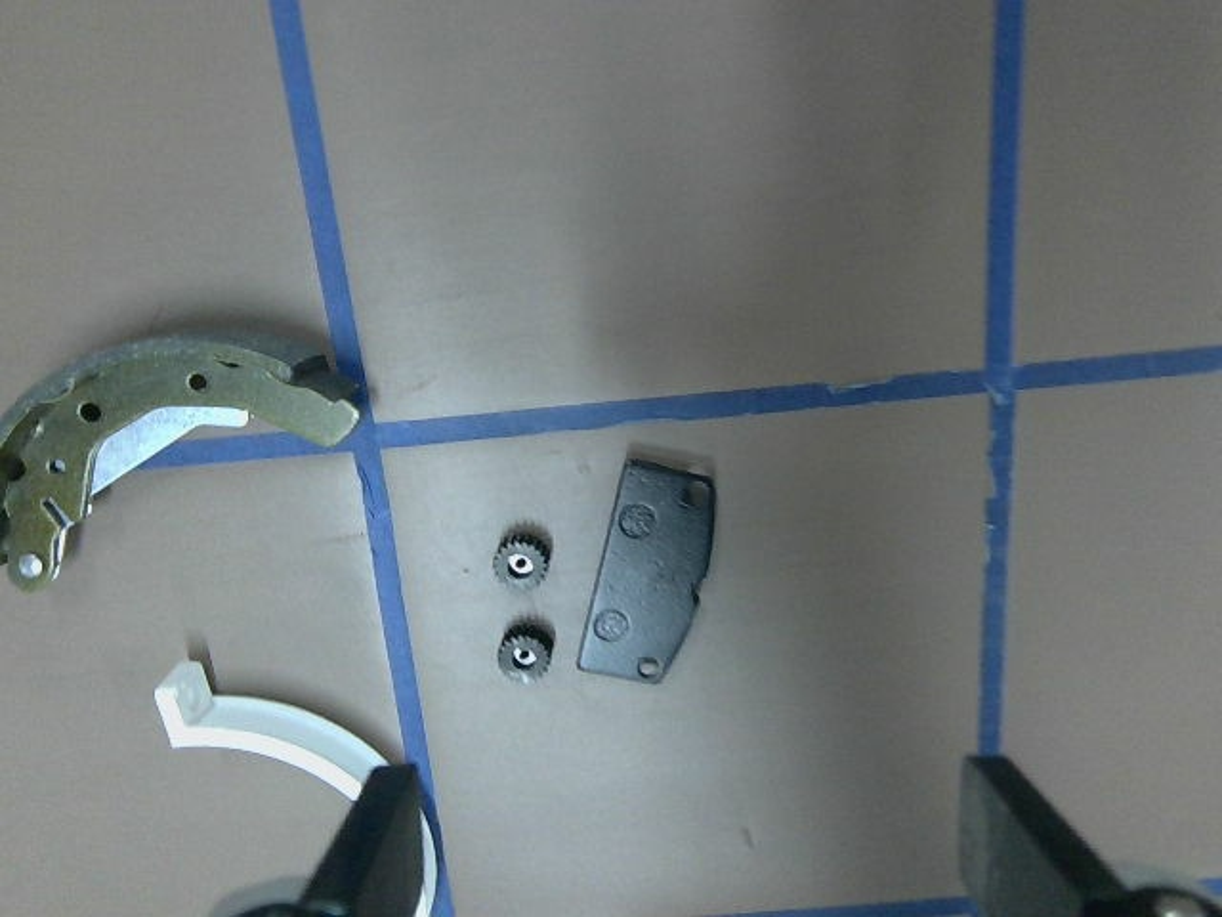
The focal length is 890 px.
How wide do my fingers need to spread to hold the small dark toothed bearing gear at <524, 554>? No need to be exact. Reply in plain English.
From the image, the width of the small dark toothed bearing gear at <524, 554> is estimated at 2 cm.
